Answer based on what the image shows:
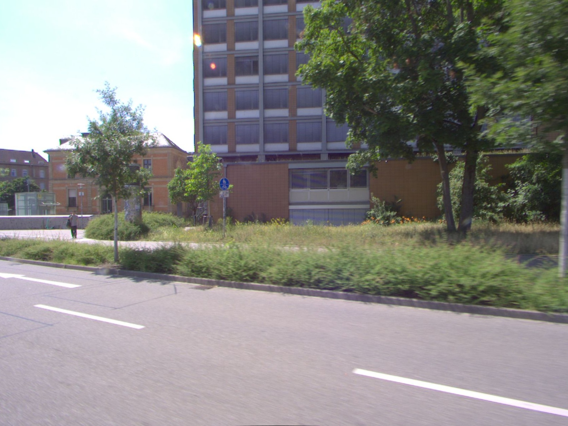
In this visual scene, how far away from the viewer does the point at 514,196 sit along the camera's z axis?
2319cm

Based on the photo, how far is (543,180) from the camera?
2172 centimetres

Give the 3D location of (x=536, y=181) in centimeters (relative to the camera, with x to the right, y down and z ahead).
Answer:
(1535, -180, 2150)

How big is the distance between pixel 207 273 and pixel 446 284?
544 centimetres

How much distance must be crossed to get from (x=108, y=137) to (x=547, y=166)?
24.2m

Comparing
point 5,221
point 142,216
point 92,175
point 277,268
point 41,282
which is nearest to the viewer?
point 277,268

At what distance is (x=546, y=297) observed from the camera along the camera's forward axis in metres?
5.82

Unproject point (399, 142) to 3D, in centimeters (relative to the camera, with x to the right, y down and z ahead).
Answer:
(415, -242, 1263)

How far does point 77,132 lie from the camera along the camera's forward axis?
1044 centimetres

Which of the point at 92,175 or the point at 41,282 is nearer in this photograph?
the point at 41,282

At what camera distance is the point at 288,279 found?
7525 mm

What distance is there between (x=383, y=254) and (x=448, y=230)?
9541 mm

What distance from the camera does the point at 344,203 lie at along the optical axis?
25.4 m

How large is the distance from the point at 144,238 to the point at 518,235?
17497 mm

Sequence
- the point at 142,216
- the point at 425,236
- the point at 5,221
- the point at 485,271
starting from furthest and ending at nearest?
the point at 5,221 → the point at 142,216 → the point at 425,236 → the point at 485,271

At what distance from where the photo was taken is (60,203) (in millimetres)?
53558

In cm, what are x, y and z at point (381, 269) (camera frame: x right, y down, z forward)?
(186, 104, 669)

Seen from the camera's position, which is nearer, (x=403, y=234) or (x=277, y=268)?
(x=277, y=268)

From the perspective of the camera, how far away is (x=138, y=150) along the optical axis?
11.0 m

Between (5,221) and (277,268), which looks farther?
(5,221)

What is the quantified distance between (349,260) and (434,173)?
1958cm

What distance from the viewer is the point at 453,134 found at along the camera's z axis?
1244cm

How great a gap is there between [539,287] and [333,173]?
22.8 m
